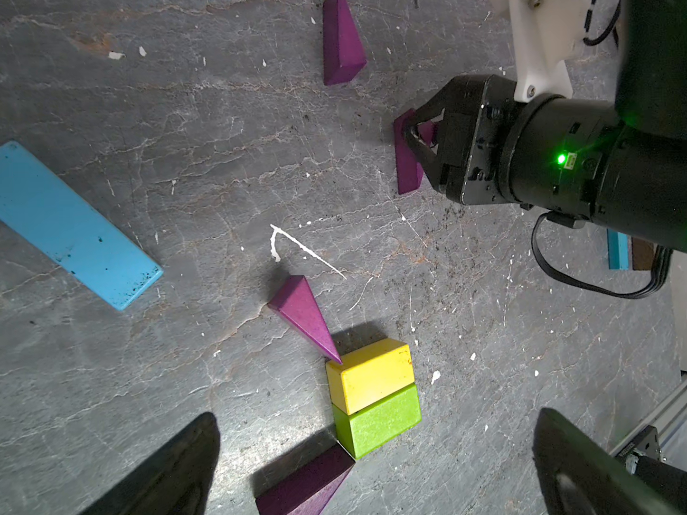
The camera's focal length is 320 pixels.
Robot self-check: advance 300 millimeters in gripper direction; still short of the yellow block? no
Robot self-check: advance 180 millimeters in gripper direction; still short of the green brick? no
Robot self-check: advance 200 millimeters in gripper direction; still short of the light-blue bar located at 5,181? no
